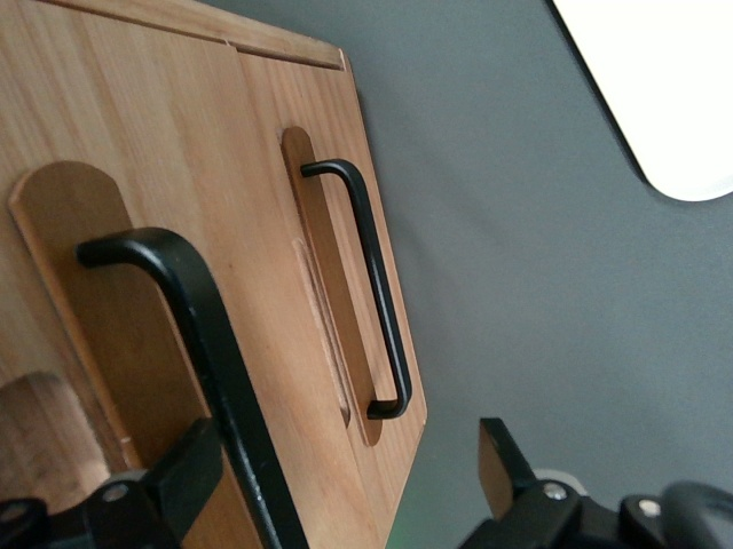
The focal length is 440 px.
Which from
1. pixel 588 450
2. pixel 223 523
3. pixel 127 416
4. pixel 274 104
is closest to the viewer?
pixel 127 416

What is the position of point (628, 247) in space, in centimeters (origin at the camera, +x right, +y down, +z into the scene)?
(19.6, -2.1, 33.4)

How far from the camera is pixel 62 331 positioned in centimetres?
11.3

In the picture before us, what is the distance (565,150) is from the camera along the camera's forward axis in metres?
0.33

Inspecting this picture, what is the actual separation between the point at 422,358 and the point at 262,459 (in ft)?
1.02

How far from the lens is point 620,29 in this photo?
0.29 meters

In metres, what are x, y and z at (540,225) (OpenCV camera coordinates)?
(0.134, -0.039, 0.350)

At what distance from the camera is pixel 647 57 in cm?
28.8

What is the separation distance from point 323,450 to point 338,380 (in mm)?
42

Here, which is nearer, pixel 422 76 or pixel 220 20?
pixel 220 20

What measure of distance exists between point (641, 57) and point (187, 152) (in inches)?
11.57

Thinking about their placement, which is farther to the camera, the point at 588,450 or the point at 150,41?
the point at 588,450

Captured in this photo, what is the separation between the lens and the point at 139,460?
0.404 feet

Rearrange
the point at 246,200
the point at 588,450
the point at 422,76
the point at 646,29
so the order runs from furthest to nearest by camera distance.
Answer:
the point at 588,450 → the point at 422,76 → the point at 646,29 → the point at 246,200

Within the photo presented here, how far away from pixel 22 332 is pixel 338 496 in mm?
186

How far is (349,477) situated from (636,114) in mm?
303

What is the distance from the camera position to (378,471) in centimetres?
30.1

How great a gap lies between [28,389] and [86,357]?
1.4 centimetres

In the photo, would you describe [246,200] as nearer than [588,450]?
Yes

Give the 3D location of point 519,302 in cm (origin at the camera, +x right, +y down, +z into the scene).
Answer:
(12.6, 2.3, 37.7)

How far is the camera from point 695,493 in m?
0.09

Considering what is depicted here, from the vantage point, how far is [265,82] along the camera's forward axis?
0.23 metres

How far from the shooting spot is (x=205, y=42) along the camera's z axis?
0.18 meters
